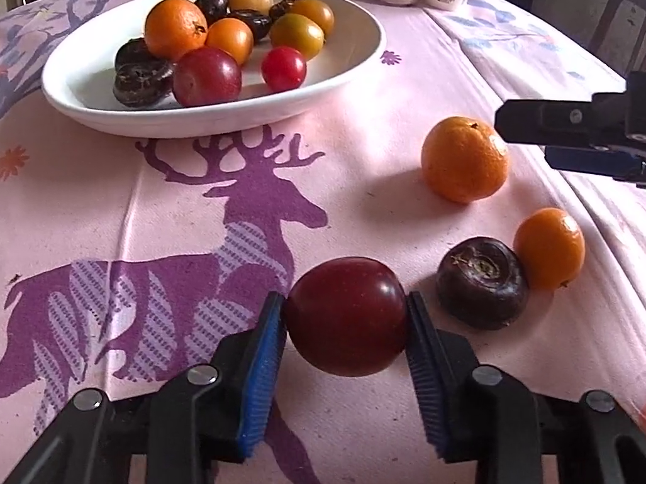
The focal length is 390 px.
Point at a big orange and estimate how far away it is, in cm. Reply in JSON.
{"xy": [465, 158], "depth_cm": 17.7}
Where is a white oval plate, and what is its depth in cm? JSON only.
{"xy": [96, 95], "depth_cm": 22.2}
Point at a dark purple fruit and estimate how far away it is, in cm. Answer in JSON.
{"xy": [481, 283], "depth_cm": 14.2}
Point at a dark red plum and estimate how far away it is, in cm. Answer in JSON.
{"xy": [346, 315], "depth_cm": 10.6}
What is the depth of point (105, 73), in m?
0.245
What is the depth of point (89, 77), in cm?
23.4
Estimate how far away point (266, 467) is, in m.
0.106
